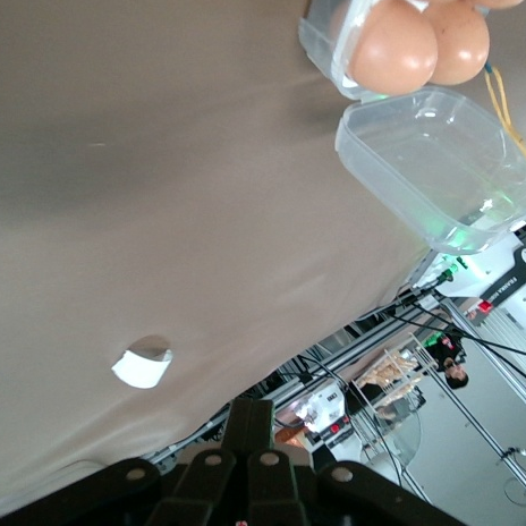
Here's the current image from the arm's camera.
Operator: Grasp planning: width of the egg @ (x=392, y=61)?
A: 8.7 cm B: 5.7 cm C: 3.8 cm
Robot: C
Operator: Could you estimate how far the egg @ (x=392, y=61) is from the camera?
A: 20.1 cm B: 41.5 cm
Robot: A
